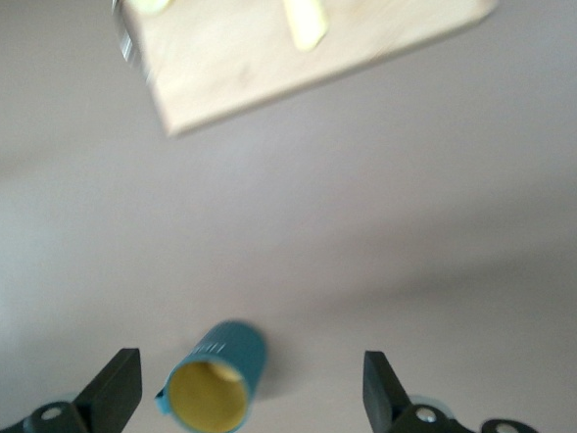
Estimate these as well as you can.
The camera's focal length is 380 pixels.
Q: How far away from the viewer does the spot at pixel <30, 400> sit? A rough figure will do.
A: 0.48 m.
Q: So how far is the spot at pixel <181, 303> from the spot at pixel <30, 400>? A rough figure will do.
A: 0.26 m.
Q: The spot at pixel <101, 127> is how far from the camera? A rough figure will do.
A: 0.43 m.
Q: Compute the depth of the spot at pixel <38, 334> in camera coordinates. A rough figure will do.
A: 0.47 m.
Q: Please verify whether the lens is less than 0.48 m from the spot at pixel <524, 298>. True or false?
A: True.
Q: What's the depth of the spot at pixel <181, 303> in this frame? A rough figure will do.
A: 0.44 m.
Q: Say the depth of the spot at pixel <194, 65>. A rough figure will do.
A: 0.40 m.
